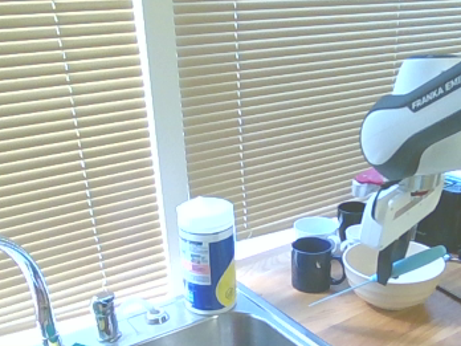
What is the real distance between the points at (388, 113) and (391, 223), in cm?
19.6
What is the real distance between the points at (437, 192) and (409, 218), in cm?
9.0
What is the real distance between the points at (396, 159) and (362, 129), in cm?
6.6
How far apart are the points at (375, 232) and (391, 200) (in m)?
0.048
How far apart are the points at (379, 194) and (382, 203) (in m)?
0.013
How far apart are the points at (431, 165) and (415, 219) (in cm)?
20.9
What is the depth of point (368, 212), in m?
0.719
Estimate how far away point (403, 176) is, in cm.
61.8
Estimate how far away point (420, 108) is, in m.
0.551
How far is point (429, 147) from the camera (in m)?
0.574
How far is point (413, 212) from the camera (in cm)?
79.1
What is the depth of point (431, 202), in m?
0.830
